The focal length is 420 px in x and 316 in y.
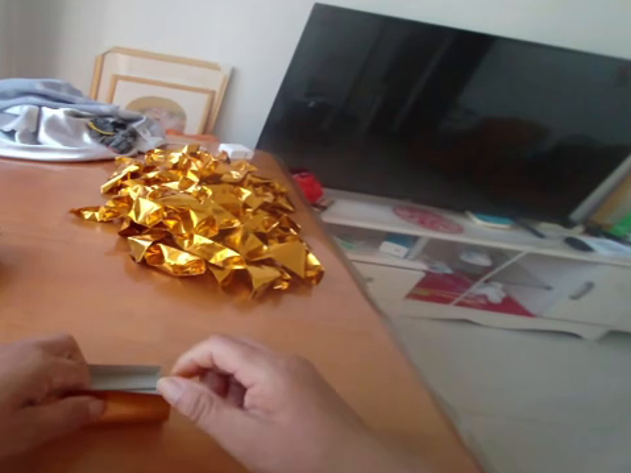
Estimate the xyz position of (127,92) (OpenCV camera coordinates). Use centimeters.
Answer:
(-67.8, -71.3, 138.4)

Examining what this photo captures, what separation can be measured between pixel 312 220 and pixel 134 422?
559 mm

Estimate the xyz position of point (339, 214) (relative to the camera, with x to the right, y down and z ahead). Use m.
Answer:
(0.064, -0.104, 1.563)

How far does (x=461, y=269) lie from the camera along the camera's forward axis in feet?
7.07

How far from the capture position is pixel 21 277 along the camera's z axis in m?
0.39

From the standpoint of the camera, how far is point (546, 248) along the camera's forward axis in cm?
187.2

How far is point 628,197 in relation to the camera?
7.322 feet

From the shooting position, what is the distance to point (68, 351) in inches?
10.95

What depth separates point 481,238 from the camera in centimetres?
179.9

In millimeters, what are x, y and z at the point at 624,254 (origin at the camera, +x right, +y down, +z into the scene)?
(1081, 65, 2088)

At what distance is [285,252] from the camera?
55.1 centimetres

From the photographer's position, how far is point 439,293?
2027 millimetres

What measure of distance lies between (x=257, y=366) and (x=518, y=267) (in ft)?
6.23

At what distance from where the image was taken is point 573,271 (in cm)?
200.7
